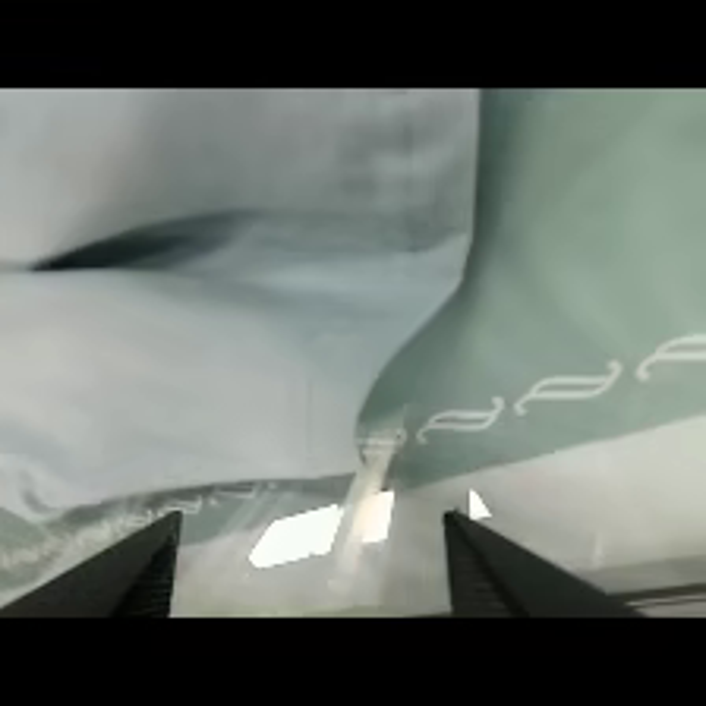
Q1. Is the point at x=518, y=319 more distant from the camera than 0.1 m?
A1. yep

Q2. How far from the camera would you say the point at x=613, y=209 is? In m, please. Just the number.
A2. 0.181

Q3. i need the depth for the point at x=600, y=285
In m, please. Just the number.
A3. 0.194

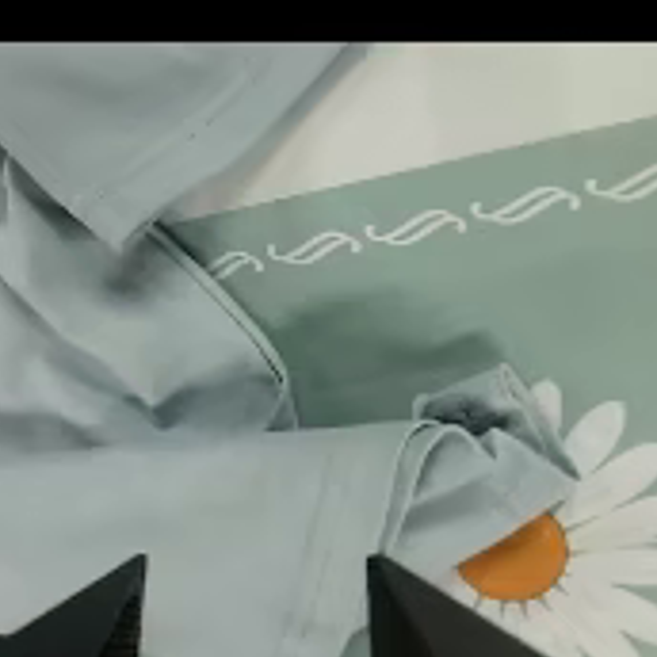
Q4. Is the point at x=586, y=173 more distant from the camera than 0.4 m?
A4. nope

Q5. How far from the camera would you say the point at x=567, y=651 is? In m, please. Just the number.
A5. 0.320

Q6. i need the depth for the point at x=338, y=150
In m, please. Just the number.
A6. 0.311

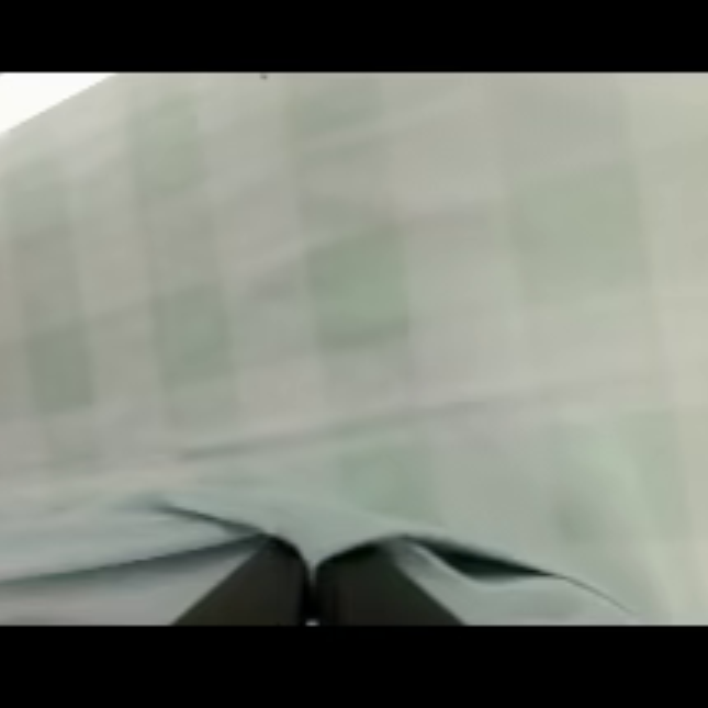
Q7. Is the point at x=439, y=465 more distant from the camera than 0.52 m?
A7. nope

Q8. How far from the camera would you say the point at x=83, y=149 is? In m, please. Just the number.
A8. 0.349

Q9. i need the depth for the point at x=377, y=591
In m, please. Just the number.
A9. 0.143

